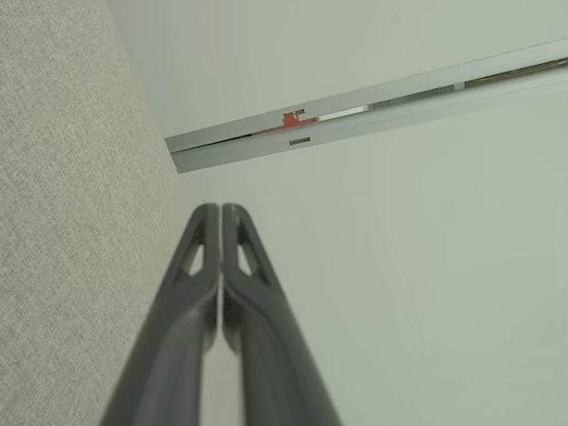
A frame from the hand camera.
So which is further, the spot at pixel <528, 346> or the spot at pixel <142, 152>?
the spot at pixel <528, 346>

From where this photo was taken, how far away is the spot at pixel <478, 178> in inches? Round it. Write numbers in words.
thirty-one inches

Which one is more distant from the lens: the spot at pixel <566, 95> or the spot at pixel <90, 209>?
the spot at pixel <566, 95>

